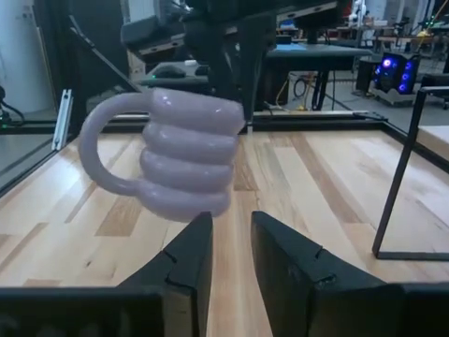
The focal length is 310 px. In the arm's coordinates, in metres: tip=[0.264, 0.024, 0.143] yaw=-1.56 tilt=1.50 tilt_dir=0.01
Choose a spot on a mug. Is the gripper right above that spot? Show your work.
Mug: at (194, 126)
Going straight down, the gripper lands: below the picture
Offset right in the picture ≈ -0.018 m
Offset up in the picture ≈ 0.126 m
Picture right, in the arm's axes = (cos(yaw), sin(yaw)) = (cos(-1.56), sin(-1.56)) = (0.011, -1.000)
Picture up, in the arm's axes = (-sin(yaw), cos(yaw)) = (1.000, 0.011)
Move = offset right · picture right + offset up · picture up = -0.018 · (0.011, -1.000) + 0.126 · (1.000, 0.011) = (0.126, 0.019) m
New position = tip + move = (0.264, 0.024) + (0.126, 0.019) = (0.390, 0.043) m
Distance to move = √(0.126² + 0.019²) = 0.127 m
Lined up (within 0.02 m)? 0.127 ≥ 0.02, so no
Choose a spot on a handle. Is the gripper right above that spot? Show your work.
Handle: at (129, 102)
Going straight down, the gripper lands: below the picture
Offset right in the picture ≈ -0.065 m
Offset up in the picture ≈ 0.130 m
Picture right, in the arm's axes = (cos(yaw), sin(yaw)) = (cos(-1.56), sin(-1.56)) = (0.011, -1.000)
Picture up, in the arm's axes = (-sin(yaw), cos(yaw)) = (1.000, 0.011)
Move = offset right · picture right + offset up · picture up = -0.065 · (0.011, -1.000) + 0.130 · (1.000, 0.011) = (0.129, 0.066) m
New position = tip + move = (0.264, 0.024) + (0.129, 0.066) = (0.393, 0.090) m
Distance to move = √(0.129² + 0.066²) = 0.145 m
Lined up (within 0.02 m)? 0.145 ≥ 0.02, so no
